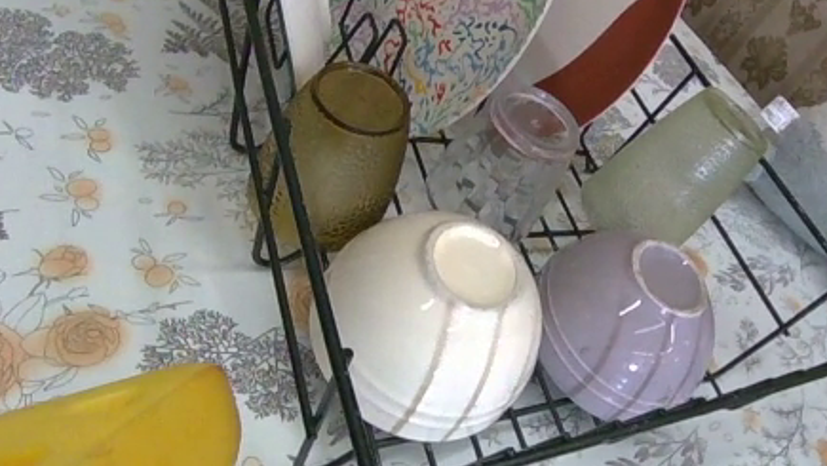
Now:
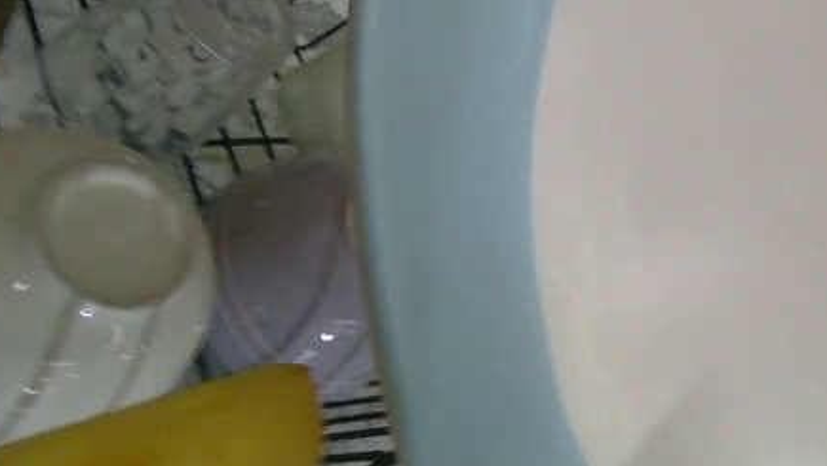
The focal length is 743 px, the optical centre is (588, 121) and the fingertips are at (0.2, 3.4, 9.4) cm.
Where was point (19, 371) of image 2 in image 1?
[428, 346]
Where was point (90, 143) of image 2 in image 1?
[453, 215]
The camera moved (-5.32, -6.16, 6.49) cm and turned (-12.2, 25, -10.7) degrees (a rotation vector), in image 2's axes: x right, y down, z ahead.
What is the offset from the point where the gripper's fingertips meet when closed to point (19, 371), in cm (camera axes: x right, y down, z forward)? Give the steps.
Same point in image 1: (428, 346)
Lens distortion: small
Corrected for the turn = (428, 346) rotated by (12.2, -25, 10.7) degrees = (7, 138)
Parallax in y = 138 - 371 = -233 px
Pixels from centre = 138 - 121 = 17 px
Depth = (focal length * move down - pixels from centre * move ahead) / parallax = (743 * (-6.16) - 17 * 6.49) / (-233) = (-4576.88 - 110.33) / (-233) = -4687.21 / (-233) = 20.1 cm
Right of the camera: about -15.6 cm
Down from the camera: about 6.9 cm
From the fingertips = (right, down, depth) - fingertips = (-15.6, 6.9, 20.1) - (0.2, 3.4, 9.4) = (-15.8, 3.5, 10.7) cm
Would closing now pinch that exact spot? no
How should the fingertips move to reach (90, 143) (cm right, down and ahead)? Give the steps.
Same point in image 1: (453, 215)
Lens distortion: small
Corrected for the turn = (453, 215) rotated by (12.2, -25, 10.7) degrees = (60, -10)
Parallax in y = -10 - 143 = -153 px
Pixels from centre = -10 - 121 = -131 px
Depth = (focal length * move down - pixels from centre * move ahead) / parallax = (743 * (-6.16) - (-131) * 6.49) / (-153) = (-4576.88 - (-850.19)) / (-153) = -3726.69 / (-153) = 24.4 cm
Right of the camera: about -16.6 cm
Down from the camera: about 0.8 cm
From the fingertips = (right, down, depth) - fingertips = (-16.6, 0.8, 24.4) - (0.2, 3.4, 9.4) = (-16.8, -2.6, 15.0) cm
Would closing now pinch that exact spot? no
